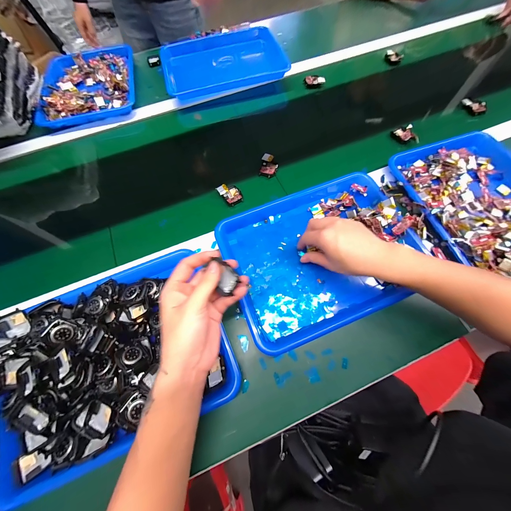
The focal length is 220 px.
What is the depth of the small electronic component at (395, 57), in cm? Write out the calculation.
Endpoints: (384, 54), (401, 61)
Physical size ≈ 5.5 cm
Apparent size = √((401 - 384)² + (61 - 54)²) = 18 px
Depth = focal length × physical size / apparent size = 220 × 5.5 / 18 = 67.2 cm
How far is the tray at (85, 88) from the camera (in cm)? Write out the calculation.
Endpoints: (36, 108), (134, 88)
Physical size ≈ 29.1 cm
Apparent size = √((134 - 36)² + (108 - 88)²) = 100 px
Depth = focal length × physical size / apparent size = 220 × 29.1 / 100 = 64.0 cm
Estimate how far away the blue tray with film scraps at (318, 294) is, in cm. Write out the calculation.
Endpoints: (222, 256), (384, 195)
Physical size ≈ 31.0 cm
Apparent size = √((384 - 222)² + (256 - 195)²) = 173 px
Depth = focal length × physical size / apparent size = 220 × 31.0 / 173 = 39.4 cm
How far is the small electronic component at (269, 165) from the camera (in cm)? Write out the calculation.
Endpoints: (268, 153), (268, 178)
Physical size ≈ 5.6 cm
Apparent size = 178 - 153 = 25 px
Depth = focal length × physical size / apparent size = 220 × 5.6 / 25 = 49.3 cm
